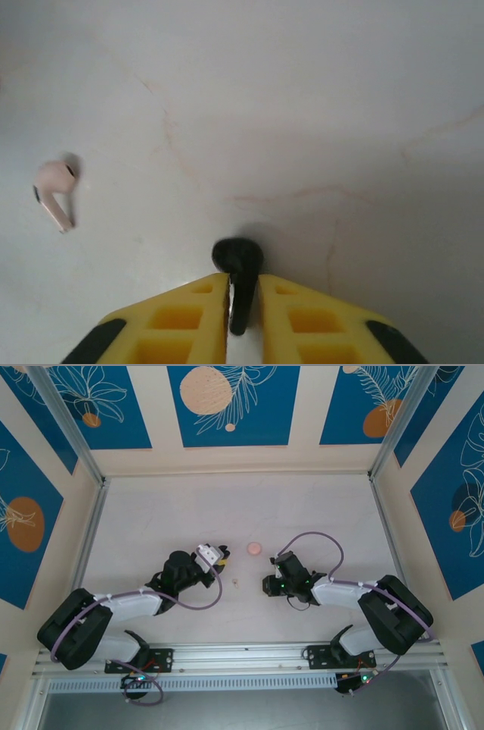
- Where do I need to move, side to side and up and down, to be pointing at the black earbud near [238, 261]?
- It needs 0.2 cm left and 1.1 cm up.
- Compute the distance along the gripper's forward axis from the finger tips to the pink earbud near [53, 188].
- 4.9 cm or so.
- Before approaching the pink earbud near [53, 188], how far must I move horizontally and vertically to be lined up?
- Roughly 8.7 cm left and 0.9 cm up.
